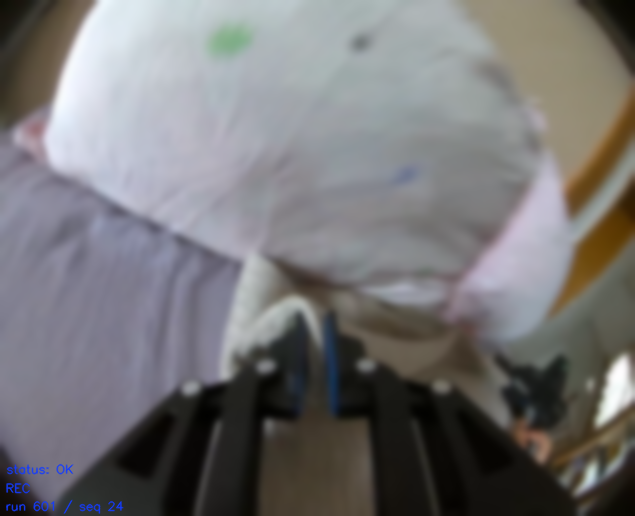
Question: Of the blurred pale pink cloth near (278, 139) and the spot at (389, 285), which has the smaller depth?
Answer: the blurred pale pink cloth near (278, 139)

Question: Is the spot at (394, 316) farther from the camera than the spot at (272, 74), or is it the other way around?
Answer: the spot at (394, 316)

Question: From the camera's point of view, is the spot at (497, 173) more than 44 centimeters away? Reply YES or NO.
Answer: NO

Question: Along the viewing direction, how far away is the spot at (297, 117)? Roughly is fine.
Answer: 13 centimeters

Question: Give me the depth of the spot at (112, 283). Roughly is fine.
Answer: 12 centimeters

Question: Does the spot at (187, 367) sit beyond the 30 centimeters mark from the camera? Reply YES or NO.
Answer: NO

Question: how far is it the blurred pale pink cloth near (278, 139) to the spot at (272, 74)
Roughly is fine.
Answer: 4 centimeters

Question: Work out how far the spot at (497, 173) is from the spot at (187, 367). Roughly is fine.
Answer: 32 centimeters

